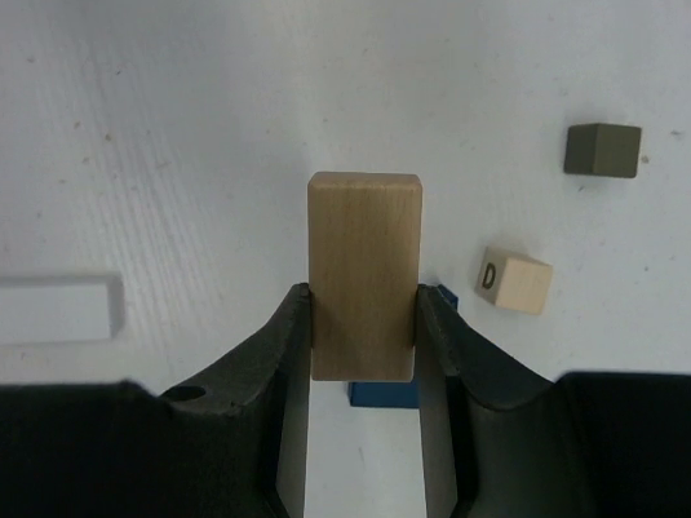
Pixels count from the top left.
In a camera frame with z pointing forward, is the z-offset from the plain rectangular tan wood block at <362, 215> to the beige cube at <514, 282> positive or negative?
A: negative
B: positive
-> B
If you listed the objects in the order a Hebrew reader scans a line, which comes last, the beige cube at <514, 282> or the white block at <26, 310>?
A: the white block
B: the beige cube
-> A
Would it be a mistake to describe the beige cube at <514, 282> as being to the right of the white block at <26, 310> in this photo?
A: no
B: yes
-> A
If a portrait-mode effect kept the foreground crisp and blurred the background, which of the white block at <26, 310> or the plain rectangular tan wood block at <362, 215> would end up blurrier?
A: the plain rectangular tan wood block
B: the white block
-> B
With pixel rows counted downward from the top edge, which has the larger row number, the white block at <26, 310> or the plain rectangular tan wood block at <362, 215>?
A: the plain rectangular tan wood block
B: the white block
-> B
